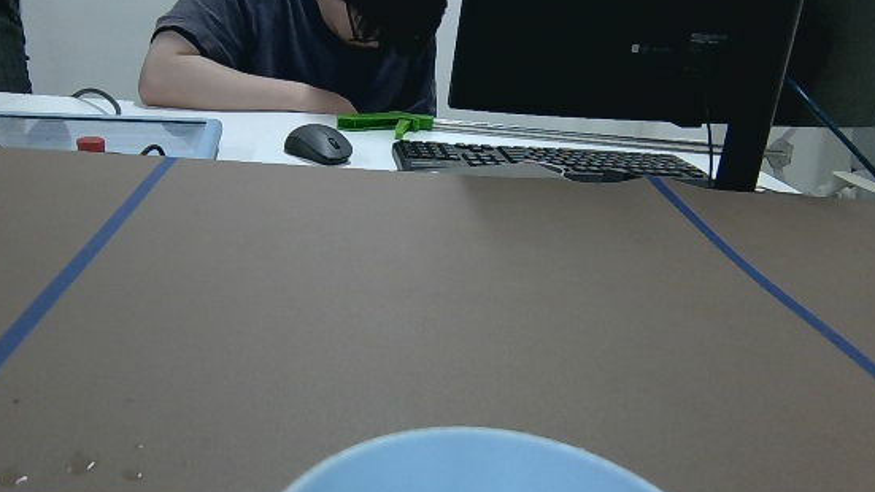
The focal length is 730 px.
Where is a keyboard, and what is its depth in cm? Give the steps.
Location: (578, 165)
Opposite edges: (394, 156), (701, 171)
Span in pixels = √((701 − 394)² + (171 − 156)²) = 307 px
True span ≈ 43.2 cm
Distance from the camera = focal length × true span ÷ span in pixels = 730 × 43.2 ÷ 307 = 102.7 cm
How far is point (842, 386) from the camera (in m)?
0.337
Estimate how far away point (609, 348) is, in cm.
35.1
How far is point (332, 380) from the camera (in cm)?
30.5
